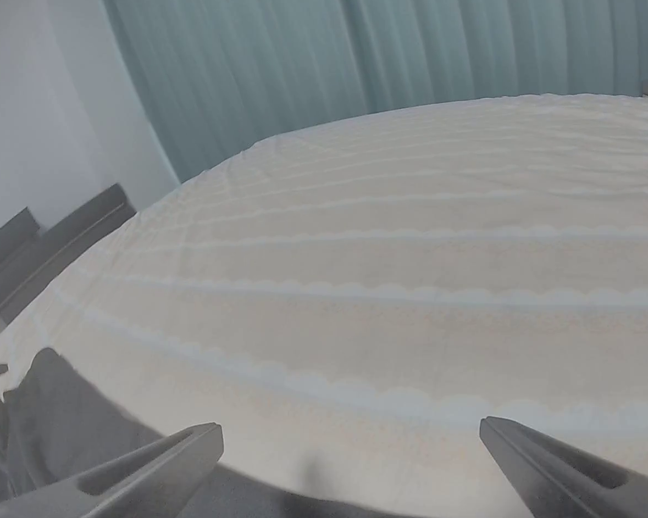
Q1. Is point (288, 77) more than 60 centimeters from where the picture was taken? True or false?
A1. True.

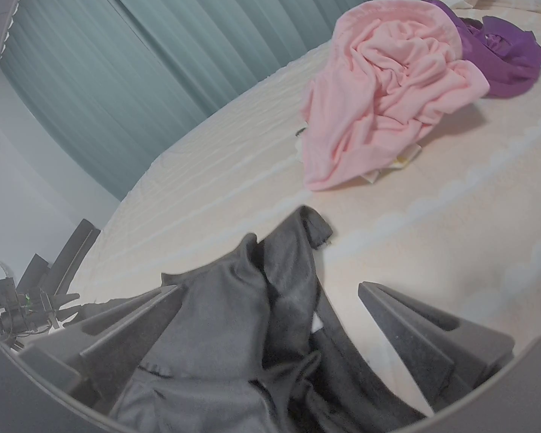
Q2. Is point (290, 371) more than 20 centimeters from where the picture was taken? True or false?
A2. False.

